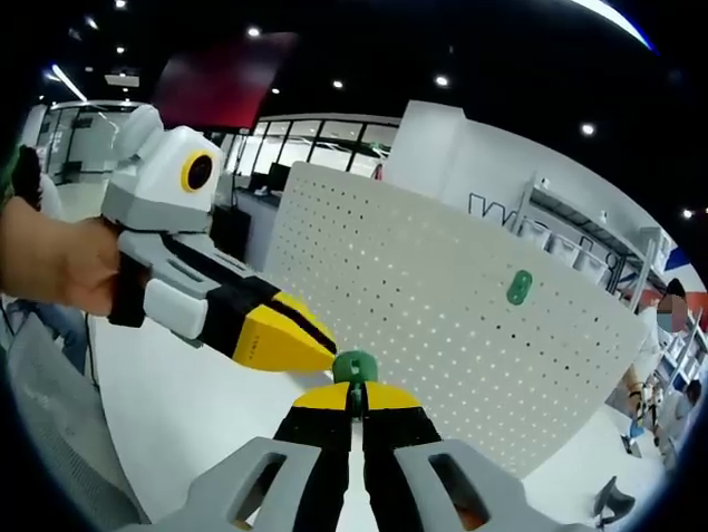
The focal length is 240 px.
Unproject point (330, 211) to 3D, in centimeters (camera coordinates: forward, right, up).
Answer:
(40.8, -4.1, 9.7)

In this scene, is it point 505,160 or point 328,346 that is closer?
point 328,346

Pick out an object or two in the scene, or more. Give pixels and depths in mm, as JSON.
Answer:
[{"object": "green hook", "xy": [355, 367], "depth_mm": 123}, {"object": "white pegboard", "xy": [443, 321], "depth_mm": 305}]

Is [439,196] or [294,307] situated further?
[439,196]

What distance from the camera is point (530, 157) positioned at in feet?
6.19

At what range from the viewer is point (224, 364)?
0.36m

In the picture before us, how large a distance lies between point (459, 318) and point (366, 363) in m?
0.21

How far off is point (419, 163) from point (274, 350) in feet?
9.11

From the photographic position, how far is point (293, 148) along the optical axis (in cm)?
456.7

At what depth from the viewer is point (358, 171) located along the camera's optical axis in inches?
146.89

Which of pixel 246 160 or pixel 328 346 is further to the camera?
pixel 246 160

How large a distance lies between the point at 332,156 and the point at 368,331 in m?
4.24

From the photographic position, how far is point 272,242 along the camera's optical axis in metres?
0.51

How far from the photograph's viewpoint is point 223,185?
397.9 cm

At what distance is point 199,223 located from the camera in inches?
5.49

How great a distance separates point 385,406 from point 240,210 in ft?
9.24

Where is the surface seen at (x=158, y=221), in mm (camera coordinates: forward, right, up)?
(96, -109, 26)

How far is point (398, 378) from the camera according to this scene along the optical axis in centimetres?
34.9
